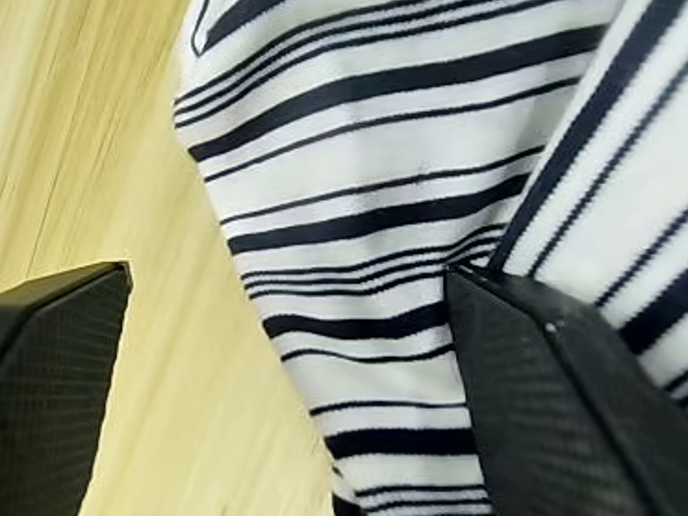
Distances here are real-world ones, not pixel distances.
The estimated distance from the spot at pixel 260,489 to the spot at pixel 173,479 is 28 millimetres.
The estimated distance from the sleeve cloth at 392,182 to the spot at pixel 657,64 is 41 millimetres.
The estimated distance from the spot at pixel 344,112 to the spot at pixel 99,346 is 58 millimetres.
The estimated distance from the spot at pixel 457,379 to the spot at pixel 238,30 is 83 millimetres.
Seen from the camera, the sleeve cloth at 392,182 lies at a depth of 99 millimetres.
